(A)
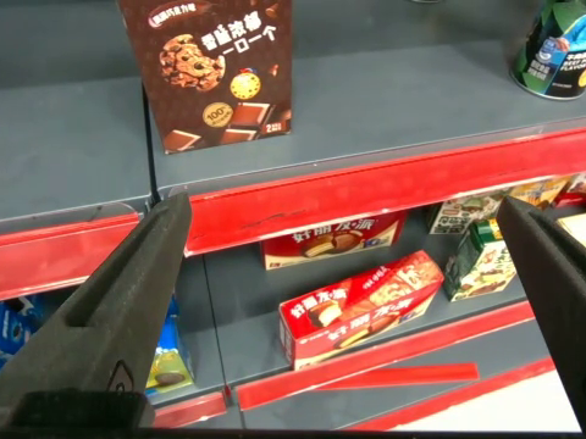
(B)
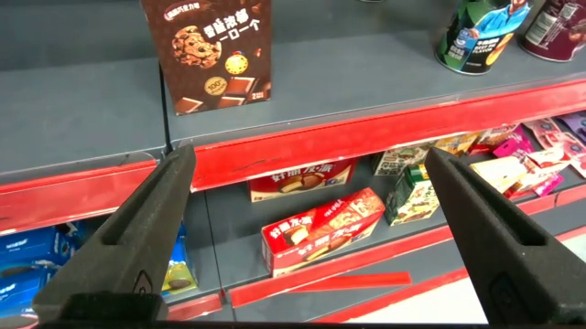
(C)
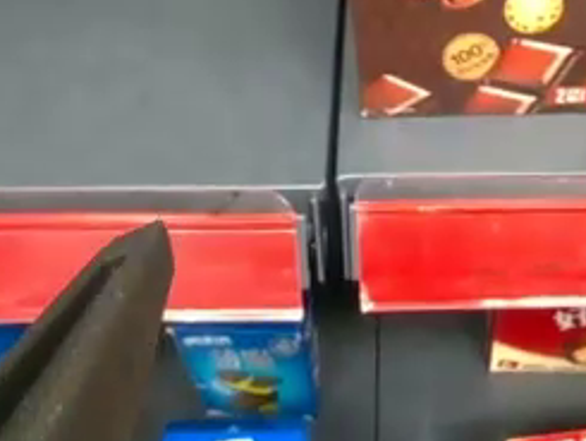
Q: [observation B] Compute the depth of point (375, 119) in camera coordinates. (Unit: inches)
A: about 12.4 inches
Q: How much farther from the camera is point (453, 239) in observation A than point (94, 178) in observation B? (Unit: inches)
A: 21.8 inches
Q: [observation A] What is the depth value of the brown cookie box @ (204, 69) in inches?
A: about 9.8 inches
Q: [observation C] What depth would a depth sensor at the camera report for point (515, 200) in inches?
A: about 10.8 inches
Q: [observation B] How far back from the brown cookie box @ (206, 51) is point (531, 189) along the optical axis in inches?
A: about 22.3 inches
